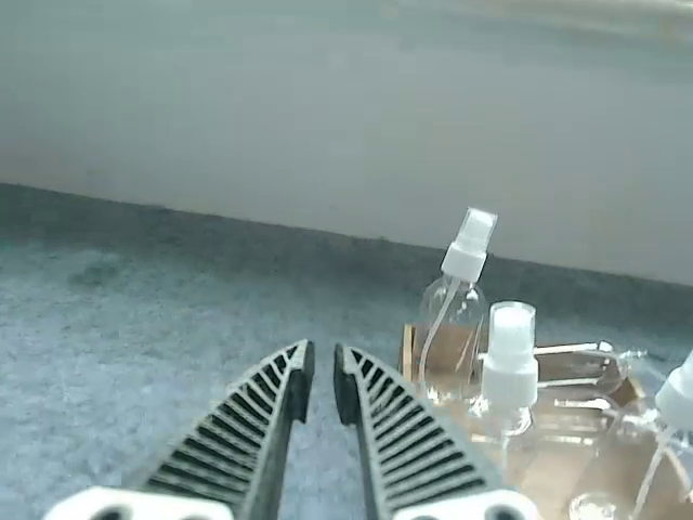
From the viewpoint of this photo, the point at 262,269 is 460 mm away.
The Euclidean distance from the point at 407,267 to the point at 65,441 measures 314 mm.
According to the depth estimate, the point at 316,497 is 275 mm from the camera.
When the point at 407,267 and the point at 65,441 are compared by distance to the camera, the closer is the point at 65,441.
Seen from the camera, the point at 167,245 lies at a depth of 477 mm.
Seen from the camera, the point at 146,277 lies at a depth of 430 mm.
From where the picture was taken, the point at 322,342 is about 382 mm away.
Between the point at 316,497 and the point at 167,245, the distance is 299 mm.
